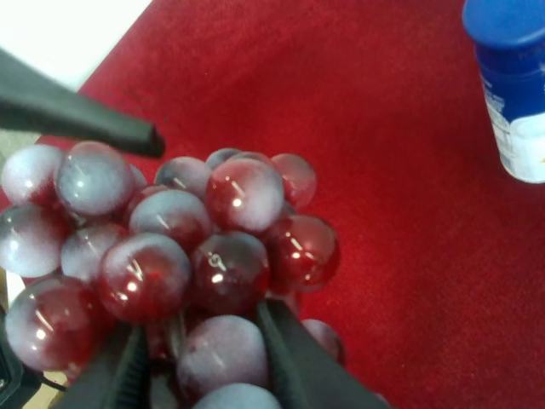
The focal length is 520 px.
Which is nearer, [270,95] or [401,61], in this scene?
[401,61]

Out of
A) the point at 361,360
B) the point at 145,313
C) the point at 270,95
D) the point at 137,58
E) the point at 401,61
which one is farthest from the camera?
the point at 137,58

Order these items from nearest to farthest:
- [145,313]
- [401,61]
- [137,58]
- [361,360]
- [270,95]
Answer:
[145,313] < [361,360] < [401,61] < [270,95] < [137,58]

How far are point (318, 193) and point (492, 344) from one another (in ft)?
0.642

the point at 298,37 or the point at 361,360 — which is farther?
the point at 298,37

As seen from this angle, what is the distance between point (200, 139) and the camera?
0.593 m

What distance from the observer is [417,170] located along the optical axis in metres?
0.443

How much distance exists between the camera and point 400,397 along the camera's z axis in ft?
1.258

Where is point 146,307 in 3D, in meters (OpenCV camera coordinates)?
(-0.024, 0.017, 0.095)

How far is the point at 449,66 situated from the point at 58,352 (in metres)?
0.441

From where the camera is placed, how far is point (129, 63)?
0.720 metres

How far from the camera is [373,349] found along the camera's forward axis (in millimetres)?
406

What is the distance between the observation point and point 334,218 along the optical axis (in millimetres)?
467

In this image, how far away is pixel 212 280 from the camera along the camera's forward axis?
0.331 ft

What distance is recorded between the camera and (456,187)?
42.1cm

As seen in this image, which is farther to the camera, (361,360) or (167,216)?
(361,360)

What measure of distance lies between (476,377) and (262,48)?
1.342 feet

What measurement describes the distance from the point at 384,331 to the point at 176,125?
0.355m

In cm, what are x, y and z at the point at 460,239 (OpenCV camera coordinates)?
(14.0, 1.8, 40.4)

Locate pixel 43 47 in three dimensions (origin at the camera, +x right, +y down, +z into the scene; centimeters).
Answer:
(-34.3, -24.5, 77.0)

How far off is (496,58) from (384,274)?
202 millimetres

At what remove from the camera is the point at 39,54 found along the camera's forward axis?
776 millimetres

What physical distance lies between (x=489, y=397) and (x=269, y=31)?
44.0 centimetres
